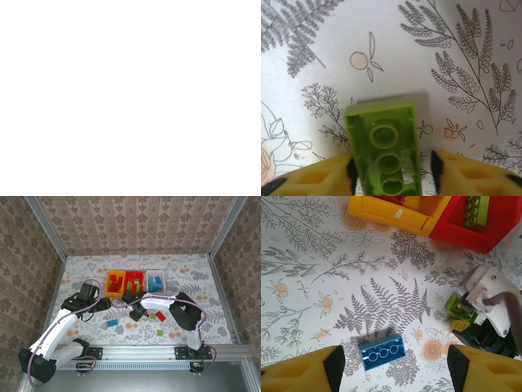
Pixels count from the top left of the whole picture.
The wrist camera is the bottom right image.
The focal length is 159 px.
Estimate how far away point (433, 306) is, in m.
0.279
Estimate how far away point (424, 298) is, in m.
0.272
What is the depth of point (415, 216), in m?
0.215
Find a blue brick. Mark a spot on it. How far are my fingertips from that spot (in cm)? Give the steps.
Where the fingertips would meet: at (396, 352), depth ≈ 9.4 cm
Blue brick: at (382, 352), depth ≈ 23.0 cm
Forward = object depth − fingertip depth = 23.0 − 9.4 = 13.6 cm
Right of the fingertips ≈ -1.8 cm
Down from the fingertips ≈ 5.0 cm
Total distance = √(forward² + right² + down²) = √(13.6² + (-1.8)² + 5.0²) = 14.6 cm
